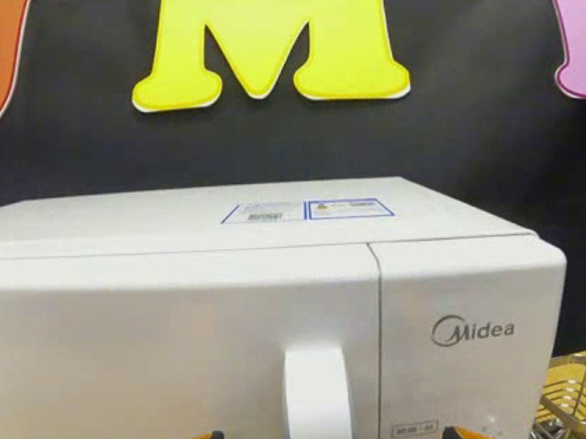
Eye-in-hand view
The microwave oven at (179, 363) sits 14 cm from the camera.
Seen from the camera, the surface at (148, 420) lies at a depth of 15 cm.
Between the surface at (25, 197) and the surface at (232, 334), the distance is 49 cm.
By my estimate, the surface at (25, 197) is 50 cm from the camera.
